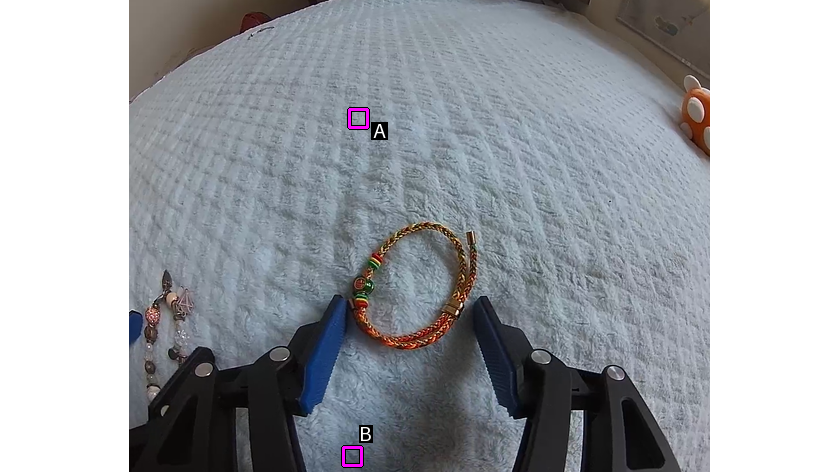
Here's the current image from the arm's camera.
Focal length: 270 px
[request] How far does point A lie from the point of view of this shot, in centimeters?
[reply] 17.3 cm.
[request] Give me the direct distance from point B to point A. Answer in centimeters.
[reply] 19.5 cm.
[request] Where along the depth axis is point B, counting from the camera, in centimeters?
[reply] 7.7 cm.
